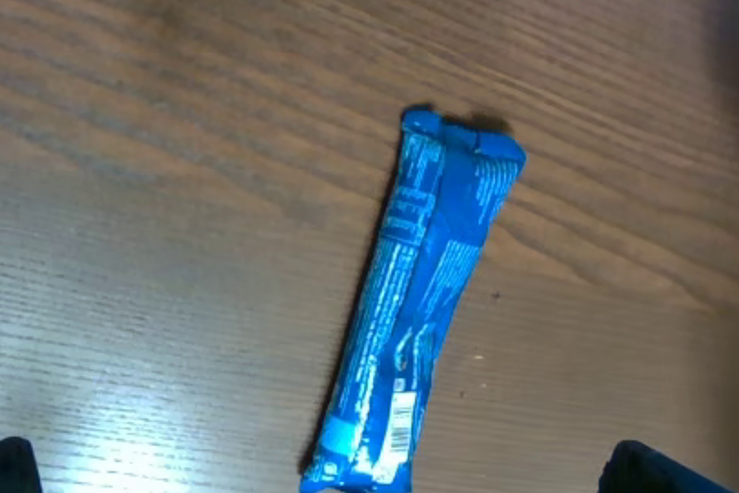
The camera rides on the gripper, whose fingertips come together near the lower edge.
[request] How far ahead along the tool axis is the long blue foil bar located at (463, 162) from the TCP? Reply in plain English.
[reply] Roughly 19.2cm.
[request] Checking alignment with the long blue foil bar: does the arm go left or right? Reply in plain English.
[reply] Looks like right.
